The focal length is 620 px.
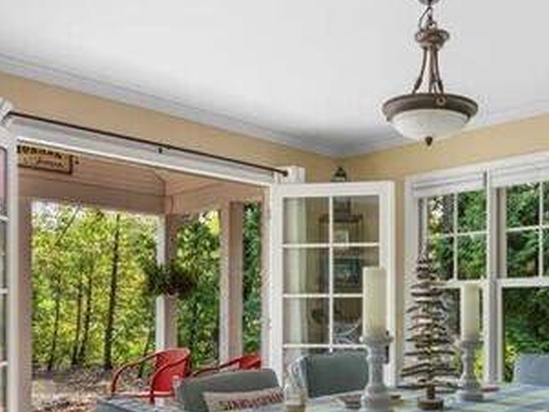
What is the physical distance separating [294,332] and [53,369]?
518 cm

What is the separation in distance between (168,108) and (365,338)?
8.40 feet

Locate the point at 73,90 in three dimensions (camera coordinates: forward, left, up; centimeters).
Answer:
(384, 112, 64)

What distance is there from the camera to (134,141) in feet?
13.2

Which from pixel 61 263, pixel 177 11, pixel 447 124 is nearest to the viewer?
pixel 447 124

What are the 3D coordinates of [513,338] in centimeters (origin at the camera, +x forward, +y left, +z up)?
(404, -166, -91)

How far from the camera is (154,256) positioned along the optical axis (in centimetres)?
882

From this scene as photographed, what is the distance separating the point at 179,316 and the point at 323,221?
4268 mm

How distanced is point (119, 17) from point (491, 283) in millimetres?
2818

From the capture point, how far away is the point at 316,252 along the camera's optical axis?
4645 millimetres

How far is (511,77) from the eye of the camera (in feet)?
11.6

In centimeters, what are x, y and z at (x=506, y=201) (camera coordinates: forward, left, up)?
(418, -162, 4)

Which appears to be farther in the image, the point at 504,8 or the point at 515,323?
the point at 515,323

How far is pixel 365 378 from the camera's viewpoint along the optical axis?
3.26 m

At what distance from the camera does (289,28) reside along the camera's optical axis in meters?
3.07

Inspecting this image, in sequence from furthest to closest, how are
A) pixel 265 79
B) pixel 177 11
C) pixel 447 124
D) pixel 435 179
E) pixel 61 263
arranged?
pixel 61 263
pixel 435 179
pixel 265 79
pixel 177 11
pixel 447 124

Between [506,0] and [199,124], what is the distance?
2.31m

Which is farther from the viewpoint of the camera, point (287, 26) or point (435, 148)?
point (435, 148)

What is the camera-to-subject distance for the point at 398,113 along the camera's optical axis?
241cm

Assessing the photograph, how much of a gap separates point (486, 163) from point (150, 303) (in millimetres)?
5977

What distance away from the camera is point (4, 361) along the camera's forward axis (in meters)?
3.34

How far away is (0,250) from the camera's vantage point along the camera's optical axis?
11.1ft

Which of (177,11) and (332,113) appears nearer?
(177,11)
